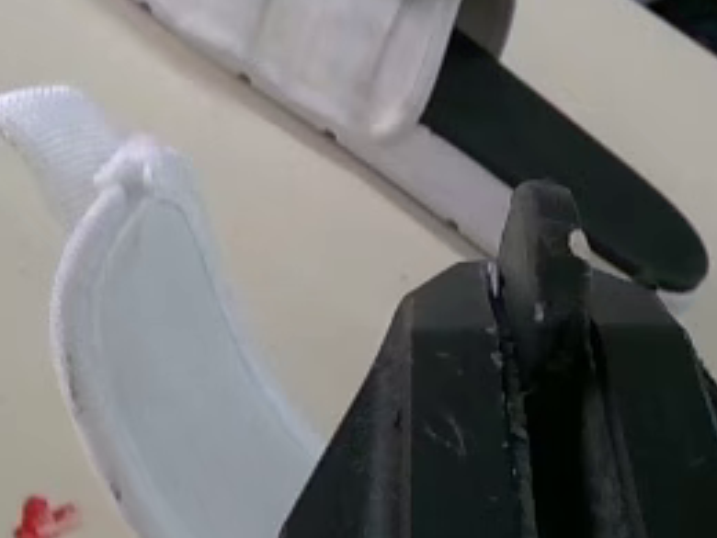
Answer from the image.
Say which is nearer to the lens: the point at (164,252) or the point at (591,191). The point at (164,252).
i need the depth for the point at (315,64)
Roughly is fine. Around 348 mm.
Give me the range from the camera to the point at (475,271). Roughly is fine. Around 91 mm.
